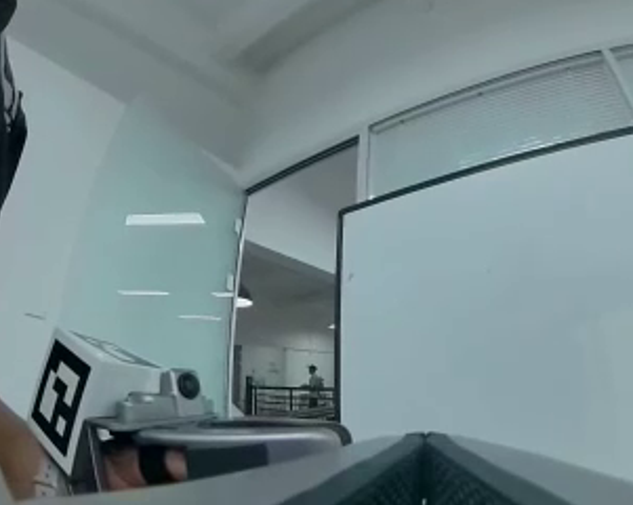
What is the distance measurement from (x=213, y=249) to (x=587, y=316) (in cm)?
179.2

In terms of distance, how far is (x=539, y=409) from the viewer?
447 millimetres

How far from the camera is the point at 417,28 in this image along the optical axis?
5.098ft

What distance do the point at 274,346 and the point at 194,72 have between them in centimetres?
264.4

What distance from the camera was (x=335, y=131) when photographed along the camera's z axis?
1.67 metres

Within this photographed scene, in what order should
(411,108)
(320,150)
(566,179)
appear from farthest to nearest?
1. (320,150)
2. (411,108)
3. (566,179)

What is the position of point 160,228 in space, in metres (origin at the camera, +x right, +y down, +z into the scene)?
(-0.801, -0.127, 1.666)

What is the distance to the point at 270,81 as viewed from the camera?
245.9cm

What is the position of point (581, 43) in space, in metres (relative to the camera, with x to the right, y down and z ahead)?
(1.011, -0.923, 0.888)

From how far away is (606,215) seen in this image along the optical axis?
451mm

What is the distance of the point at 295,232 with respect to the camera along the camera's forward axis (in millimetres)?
2472

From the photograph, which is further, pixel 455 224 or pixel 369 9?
pixel 369 9

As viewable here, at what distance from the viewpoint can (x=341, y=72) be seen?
184.6 centimetres

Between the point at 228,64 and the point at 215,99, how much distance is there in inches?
12.82

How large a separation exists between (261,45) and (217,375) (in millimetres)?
2322

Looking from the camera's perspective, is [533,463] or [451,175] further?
[451,175]

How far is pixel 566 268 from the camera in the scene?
0.48 m

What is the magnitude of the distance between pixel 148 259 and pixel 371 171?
1.15 m

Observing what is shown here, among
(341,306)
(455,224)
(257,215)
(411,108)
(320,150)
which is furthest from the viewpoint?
(257,215)

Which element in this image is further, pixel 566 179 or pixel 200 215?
pixel 200 215

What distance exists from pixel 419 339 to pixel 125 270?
1.41m

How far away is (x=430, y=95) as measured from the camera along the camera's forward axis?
1.30 metres

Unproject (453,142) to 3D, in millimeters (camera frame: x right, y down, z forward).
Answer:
(536, -468, 1189)
